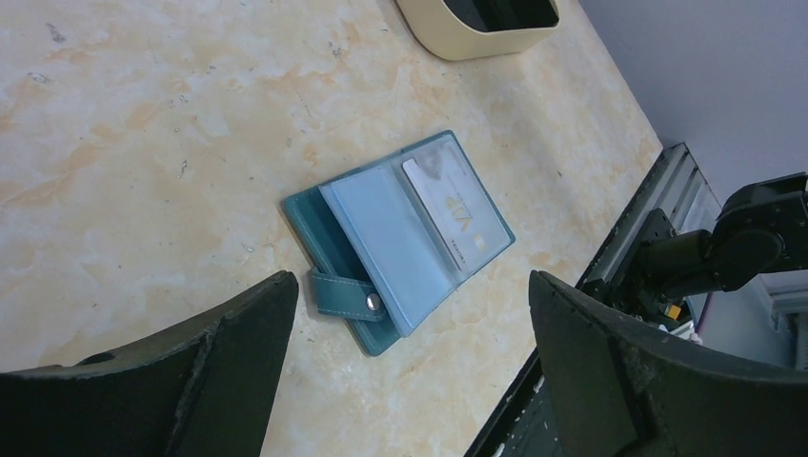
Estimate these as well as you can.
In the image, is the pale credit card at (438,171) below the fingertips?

no

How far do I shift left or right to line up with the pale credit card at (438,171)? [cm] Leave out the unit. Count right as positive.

+2.0

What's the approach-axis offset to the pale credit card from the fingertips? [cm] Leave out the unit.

13.9

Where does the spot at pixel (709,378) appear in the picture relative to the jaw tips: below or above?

below

